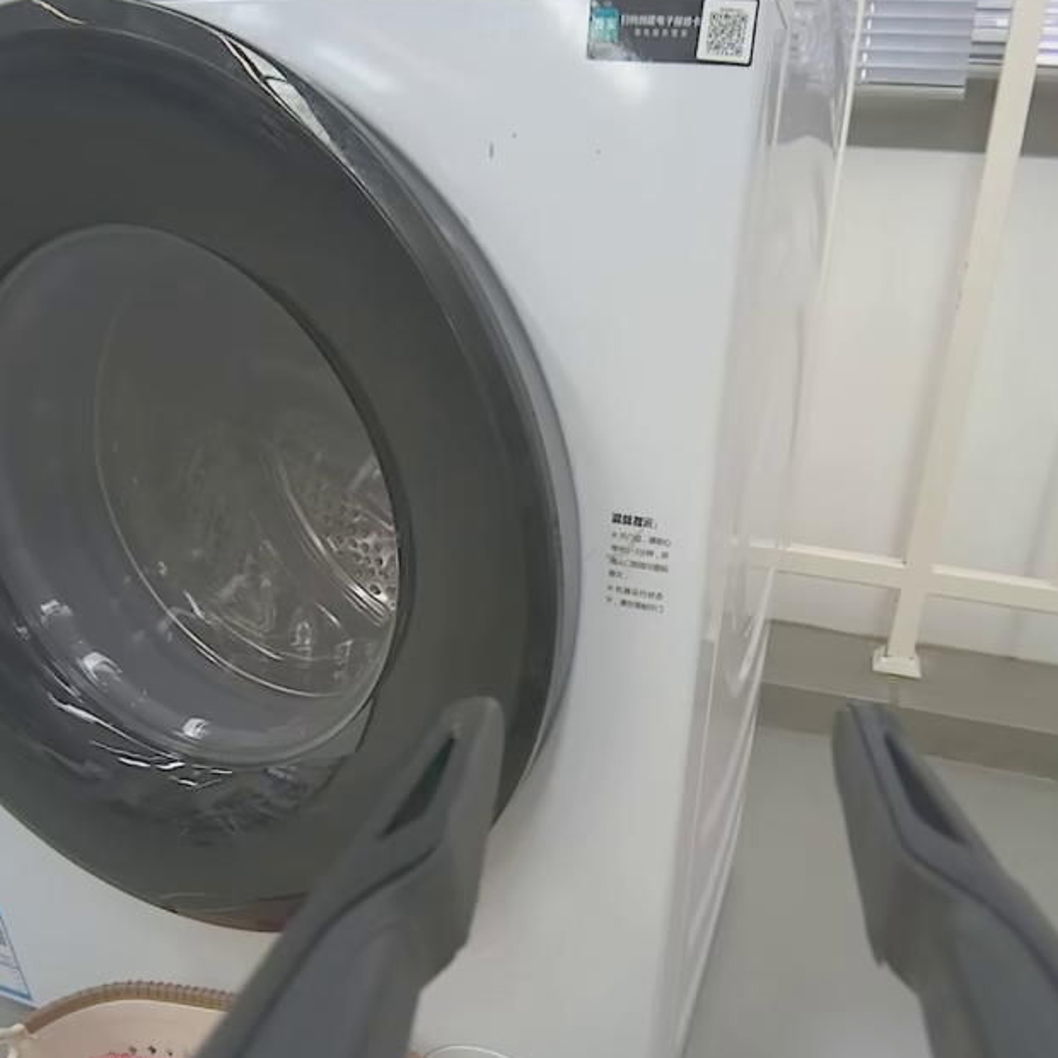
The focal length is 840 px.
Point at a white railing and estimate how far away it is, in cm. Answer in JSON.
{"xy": [918, 577], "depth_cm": 121.5}
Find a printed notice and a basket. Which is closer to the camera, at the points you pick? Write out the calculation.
Printed notice: at (637, 565), depth ≈ 39.9 cm
Basket: at (137, 1017), depth ≈ 54.9 cm
Depths: 39.9 < 54.9
Closer to the camera: printed notice
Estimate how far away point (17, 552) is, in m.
0.520
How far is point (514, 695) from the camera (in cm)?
39.3
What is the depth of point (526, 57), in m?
0.342
